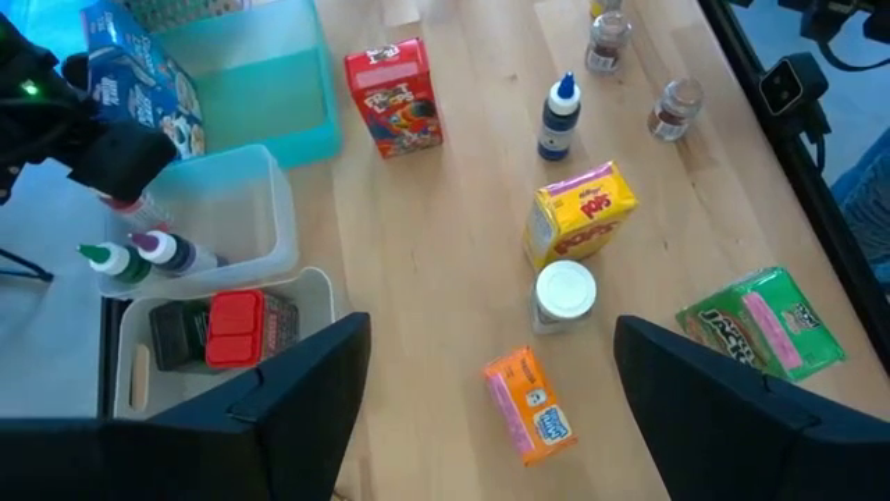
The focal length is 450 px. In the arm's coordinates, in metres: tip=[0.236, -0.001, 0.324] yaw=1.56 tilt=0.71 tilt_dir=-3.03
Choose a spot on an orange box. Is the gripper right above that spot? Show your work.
Orange box: at (520, 388)
Spot straight below the gripper: (497, 389)
Error right in the picture: about 0.016 m
Error up in the picture: about 0.001 m
Picture right, in the arm's axes = (cos(yaw), sin(yaw)) = (cos(1.56), sin(1.56)) = (0.011, 1.000)
Picture up, in the arm's axes = (-sin(yaw), cos(yaw)) = (-1.000, 0.011)
Move = error right * picture right + error up * picture up = 0.016 * (0.011, 1.000) + 0.001 * (-1.000, 0.011) = (-0.001, 0.016) m
Goal = tip + move = (0.236, -0.001) + (-0.001, 0.016) = (0.235, 0.015) m
Distance to move = sqrt((-0.001)^2 + 0.016^2) = 0.016 m
Lined up (within 0.02 m)? 0.016 < 0.02, so yes
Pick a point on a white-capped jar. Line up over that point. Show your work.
White-capped jar: at (563, 291)
Spot straight below the gripper: (497, 389)
Error right in the picture: about 0.053 m
Error up in the picture: about 0.073 m
Picture right, in the arm's axes = (cos(yaw), sin(yaw)) = (cos(1.56), sin(1.56)) = (0.011, 1.000)
Picture up, in the arm's axes = (-sin(yaw), cos(yaw)) = (-1.000, 0.011)
Move = error right * picture right + error up * picture up = 0.053 * (0.011, 1.000) + 0.073 * (-1.000, 0.011) = (-0.072, 0.054) m
Goal = tip + move = (0.236, -0.001) + (-0.072, 0.054) = (0.164, 0.053) m
Distance to move = sqrt((-0.072)^2 + 0.054^2) = 0.090 m
Lined up already (within 0.02 m)? 0.090 >= 0.02, so no
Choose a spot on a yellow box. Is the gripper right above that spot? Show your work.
Yellow box: at (581, 206)
Spot straight below the gripper: (497, 389)
Error right in the picture: about 0.069 m
Error up in the picture: about 0.132 m
Picture right, in the arm's axes = (cos(yaw), sin(yaw)) = (cos(1.56), sin(1.56)) = (0.011, 1.000)
Picture up, in the arm's axes = (-sin(yaw), cos(yaw)) = (-1.000, 0.011)
Move = error right * picture right + error up * picture up = 0.069 * (0.011, 1.000) + 0.132 * (-1.000, 0.011) = (-0.131, 0.070) m
Goal = tip + move = (0.236, -0.001) + (-0.131, 0.070) = (0.105, 0.069) m
Distance to move = sqrt((-0.131)^2 + 0.070^2) = 0.149 m
Lined up (within 0.02 m)? 0.149 >= 0.02, so no
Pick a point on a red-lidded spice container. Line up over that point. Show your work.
Red-lidded spice container: at (255, 319)
Spot straight below the gripper: (497, 389)
Error right in the picture: about -0.204 m
Error up in the picture: about 0.062 m
Picture right, in the arm's axes = (cos(yaw), sin(yaw)) = (cos(1.56), sin(1.56)) = (0.011, 1.000)
Picture up, in the arm's axes = (-sin(yaw), cos(yaw)) = (-1.000, 0.011)
Move = error right * picture right + error up * picture up = -0.204 * (0.011, 1.000) + 0.062 * (-1.000, 0.011) = (-0.064, -0.203) m
Goal = tip + move = (0.236, -0.001) + (-0.064, -0.203) = (0.172, -0.204) m
Distance to move = sqrt((-0.064)^2 + (-0.203)^2) = 0.213 m
Lined up already (within 0.02 m)? 0.213 >= 0.02, so no
